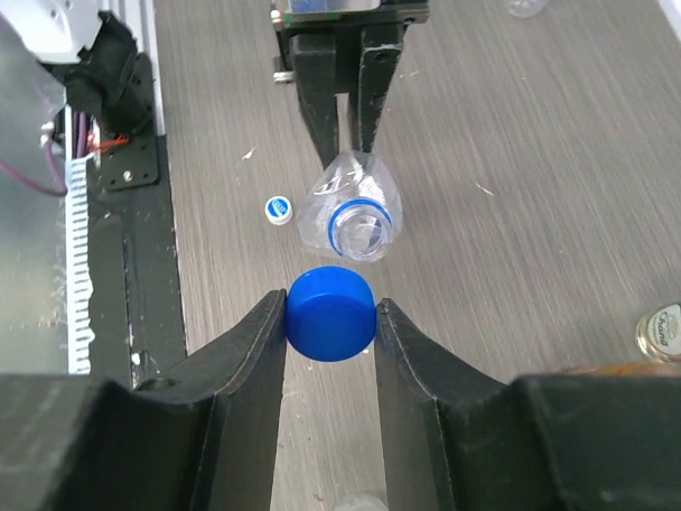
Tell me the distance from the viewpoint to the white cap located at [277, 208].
51 cm
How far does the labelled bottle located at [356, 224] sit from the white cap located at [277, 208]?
30 cm
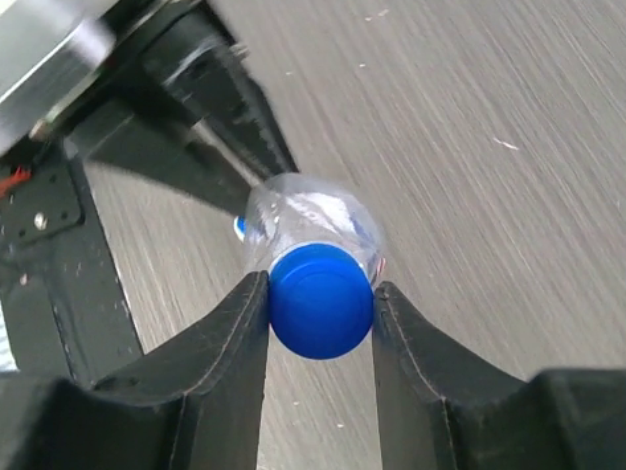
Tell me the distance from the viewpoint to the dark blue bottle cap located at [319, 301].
14 cm
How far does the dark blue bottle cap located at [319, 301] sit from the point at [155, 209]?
37 cm
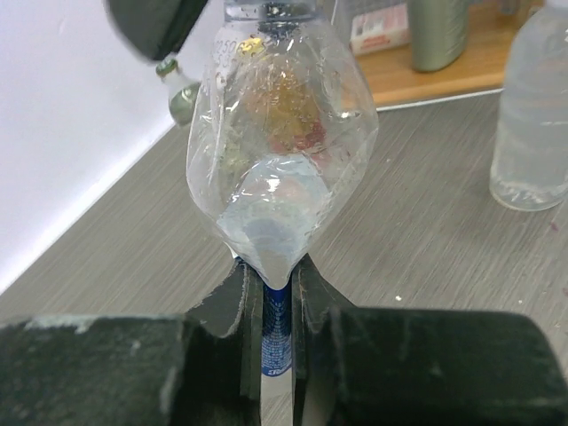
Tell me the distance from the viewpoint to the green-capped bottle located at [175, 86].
41 cm
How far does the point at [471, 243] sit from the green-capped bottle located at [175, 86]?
36 cm
